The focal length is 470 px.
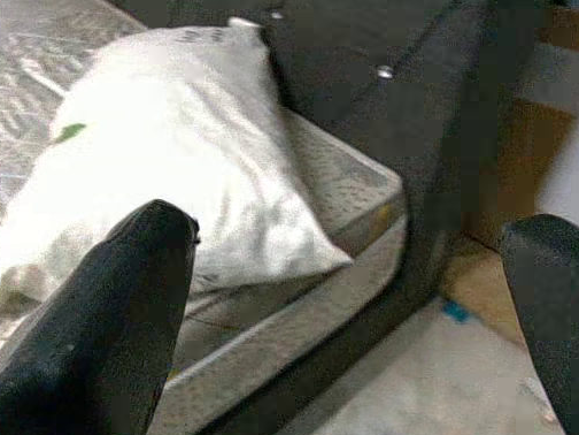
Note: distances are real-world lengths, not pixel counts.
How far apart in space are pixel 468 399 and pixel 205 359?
1.943 ft

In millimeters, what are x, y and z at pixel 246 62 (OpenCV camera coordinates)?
(-67, -240, 728)

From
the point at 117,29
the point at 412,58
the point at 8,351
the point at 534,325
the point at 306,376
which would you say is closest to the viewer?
the point at 8,351

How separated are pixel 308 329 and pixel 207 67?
0.407 metres

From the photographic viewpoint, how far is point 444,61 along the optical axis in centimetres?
62.2

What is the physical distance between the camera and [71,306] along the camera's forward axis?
6.4 cm

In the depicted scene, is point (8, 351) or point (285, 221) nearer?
point (8, 351)

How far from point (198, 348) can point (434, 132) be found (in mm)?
443

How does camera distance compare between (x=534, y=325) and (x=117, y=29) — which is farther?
(x=117, y=29)

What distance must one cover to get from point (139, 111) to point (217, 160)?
131 mm

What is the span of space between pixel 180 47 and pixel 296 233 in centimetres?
37.7

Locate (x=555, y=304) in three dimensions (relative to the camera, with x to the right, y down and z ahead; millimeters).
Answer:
(47, 15, 81)

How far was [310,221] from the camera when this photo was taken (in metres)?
0.490

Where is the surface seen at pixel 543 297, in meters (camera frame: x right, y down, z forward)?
(0.047, 0.015, 0.085)

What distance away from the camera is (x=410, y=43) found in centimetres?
64.9

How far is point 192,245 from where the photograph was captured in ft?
0.339

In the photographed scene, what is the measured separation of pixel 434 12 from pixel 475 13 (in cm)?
5.7

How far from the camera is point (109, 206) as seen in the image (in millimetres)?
486

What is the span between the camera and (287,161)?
538mm

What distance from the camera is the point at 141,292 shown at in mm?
73

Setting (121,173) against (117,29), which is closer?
(121,173)

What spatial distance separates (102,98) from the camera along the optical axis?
23.43 inches

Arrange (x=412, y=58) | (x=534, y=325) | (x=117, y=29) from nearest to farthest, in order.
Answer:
(x=534, y=325) < (x=412, y=58) < (x=117, y=29)
